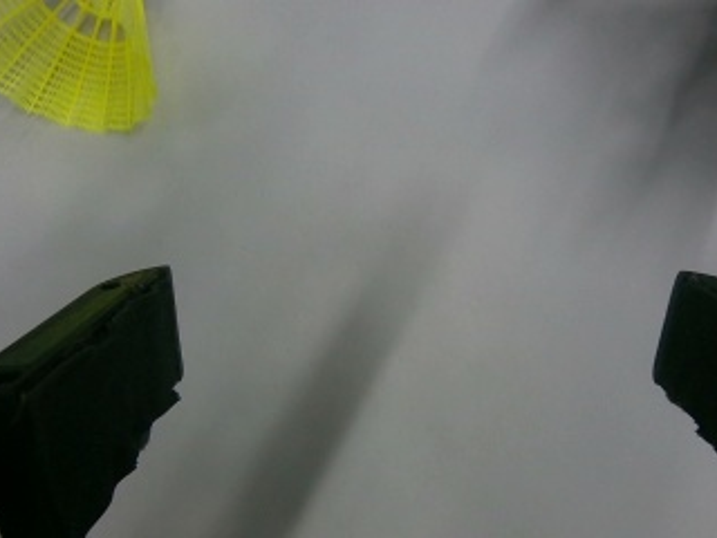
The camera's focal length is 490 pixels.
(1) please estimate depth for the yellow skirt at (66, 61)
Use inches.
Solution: approx. 7.3 inches
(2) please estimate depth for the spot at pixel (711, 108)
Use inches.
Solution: approx. 9.4 inches
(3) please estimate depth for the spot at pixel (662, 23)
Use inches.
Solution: approx. 9.5 inches
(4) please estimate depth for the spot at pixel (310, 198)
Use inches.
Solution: approx. 7.6 inches
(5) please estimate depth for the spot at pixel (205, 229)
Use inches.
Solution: approx. 7.2 inches
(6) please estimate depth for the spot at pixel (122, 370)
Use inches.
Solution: approx. 2.9 inches
